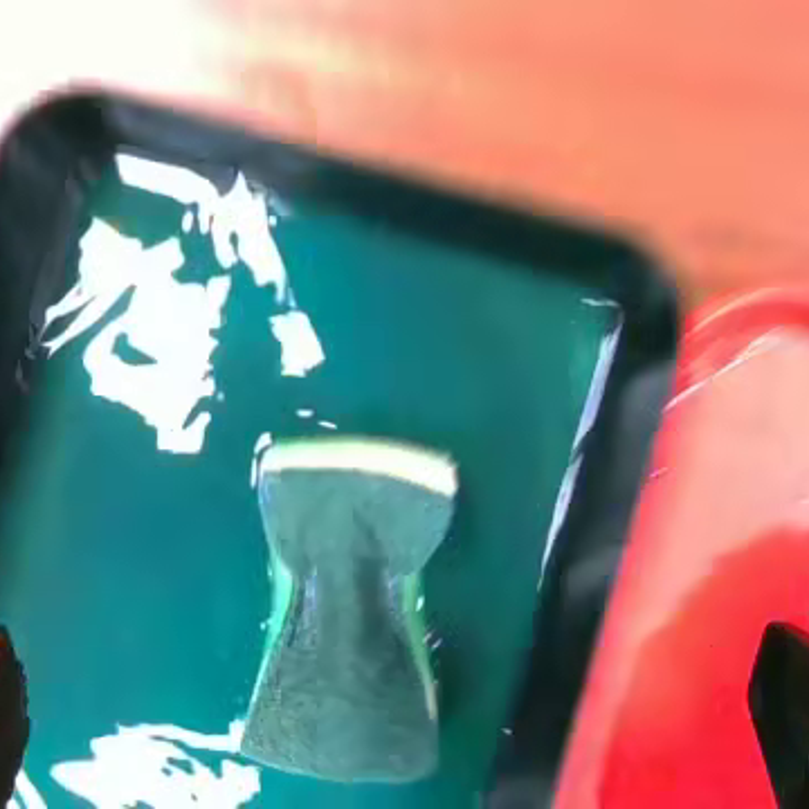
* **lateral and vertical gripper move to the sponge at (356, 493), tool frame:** 0.9 cm left, then 3.5 cm down.
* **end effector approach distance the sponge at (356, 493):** 9.5 cm.
